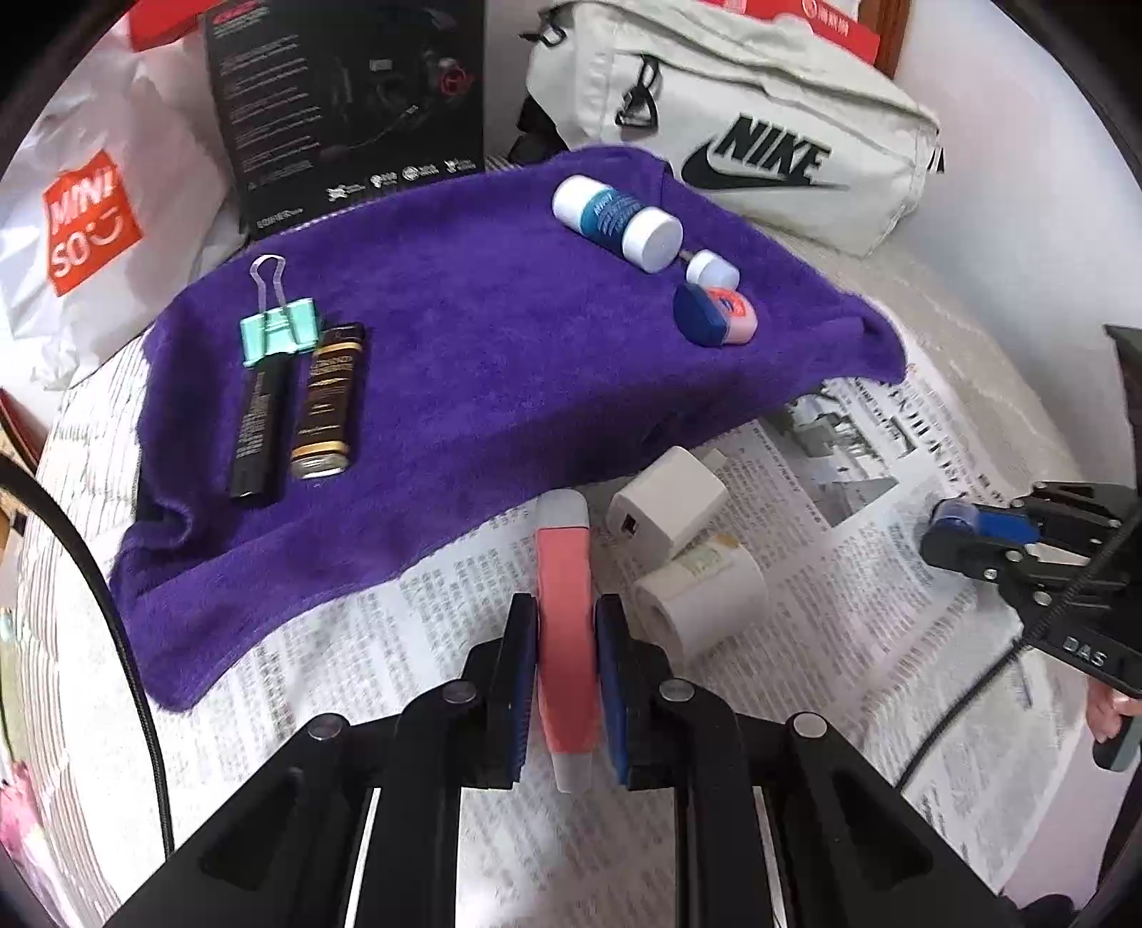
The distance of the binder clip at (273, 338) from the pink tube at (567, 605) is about 0.188 m.
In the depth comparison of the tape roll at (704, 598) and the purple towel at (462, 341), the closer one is the tape roll.
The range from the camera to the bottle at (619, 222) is 0.203 m.
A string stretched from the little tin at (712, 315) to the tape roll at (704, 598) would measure 0.132 m.
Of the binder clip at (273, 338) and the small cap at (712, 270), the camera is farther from the small cap.
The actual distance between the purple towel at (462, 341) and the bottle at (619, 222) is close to 0.110 m.
